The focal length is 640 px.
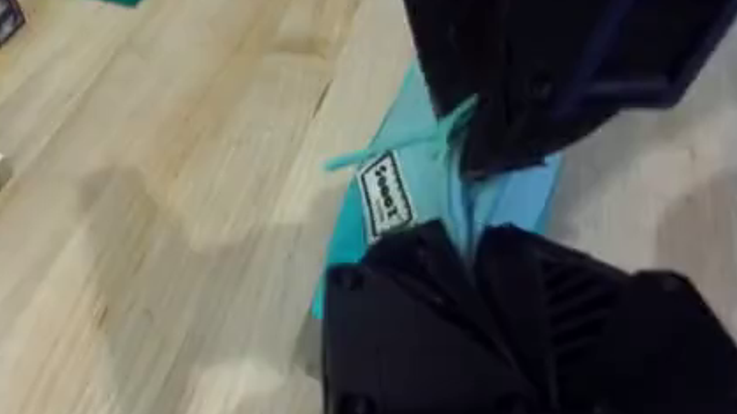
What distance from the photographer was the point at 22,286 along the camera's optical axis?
29.1 centimetres

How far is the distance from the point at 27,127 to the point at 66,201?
0.064 meters

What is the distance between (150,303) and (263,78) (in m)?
0.160

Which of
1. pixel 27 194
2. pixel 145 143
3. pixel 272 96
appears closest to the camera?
pixel 27 194

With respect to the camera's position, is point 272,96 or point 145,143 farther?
point 272,96

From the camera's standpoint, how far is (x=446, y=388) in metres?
0.117

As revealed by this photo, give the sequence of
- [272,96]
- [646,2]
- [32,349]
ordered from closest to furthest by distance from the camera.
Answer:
[646,2] → [32,349] → [272,96]

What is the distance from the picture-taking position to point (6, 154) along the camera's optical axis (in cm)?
33.8

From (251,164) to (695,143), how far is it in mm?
250

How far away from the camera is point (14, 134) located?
0.346 m

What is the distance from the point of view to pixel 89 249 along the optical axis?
0.306 meters

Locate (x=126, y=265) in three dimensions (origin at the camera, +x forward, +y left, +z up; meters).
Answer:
(0.302, 0.117, -0.028)

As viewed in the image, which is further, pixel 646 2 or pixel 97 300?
pixel 97 300

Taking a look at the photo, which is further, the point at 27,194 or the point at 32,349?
the point at 27,194

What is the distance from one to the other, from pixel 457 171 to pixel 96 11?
12.85 inches

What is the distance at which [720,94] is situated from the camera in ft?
1.325

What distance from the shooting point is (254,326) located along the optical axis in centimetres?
28.9

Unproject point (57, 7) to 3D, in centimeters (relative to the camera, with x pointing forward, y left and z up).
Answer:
(41.6, 21.1, 13.5)

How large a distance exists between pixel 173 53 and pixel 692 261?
12.32 inches

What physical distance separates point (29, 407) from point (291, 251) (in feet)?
0.436

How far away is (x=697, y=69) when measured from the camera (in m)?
0.135

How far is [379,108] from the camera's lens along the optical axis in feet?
1.238

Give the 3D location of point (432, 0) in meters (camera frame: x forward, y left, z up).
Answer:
(0.173, -0.017, 0.055)
